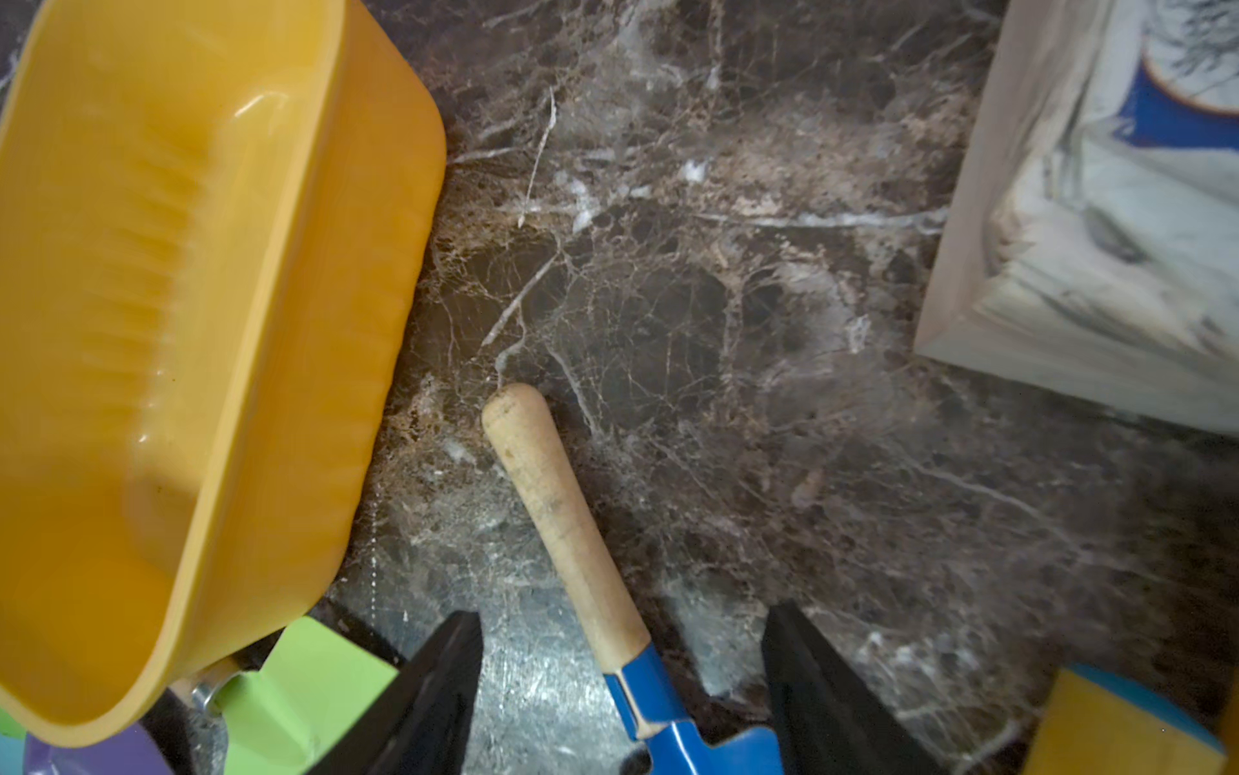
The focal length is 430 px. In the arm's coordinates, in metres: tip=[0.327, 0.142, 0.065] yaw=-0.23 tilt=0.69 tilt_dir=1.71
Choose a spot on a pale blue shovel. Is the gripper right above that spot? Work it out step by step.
Pale blue shovel: at (518, 423)
Spot straight below the gripper: (662, 578)
Gap right in the picture ≈ -0.043 m
Gap up in the picture ≈ 0.046 m
Picture right, in the arm's axes = (cos(yaw), sin(yaw)) = (cos(-0.23), sin(-0.23)) = (0.974, -0.228)
Picture up, in the arm's axes = (-sin(yaw), cos(yaw)) = (0.228, 0.974)
Move = gap right × picture right + gap up × picture up = -0.043 × (0.974, -0.228) + 0.046 × (0.228, 0.974) = (-0.031, 0.055) m
Goal = tip + move = (0.327, 0.142) + (-0.031, 0.055) = (0.296, 0.197) m
Length of the move = √((-0.031)² + 0.055²) = 0.063 m
Lined up (within 0.02 m)? 0.063 ≥ 0.02, so no
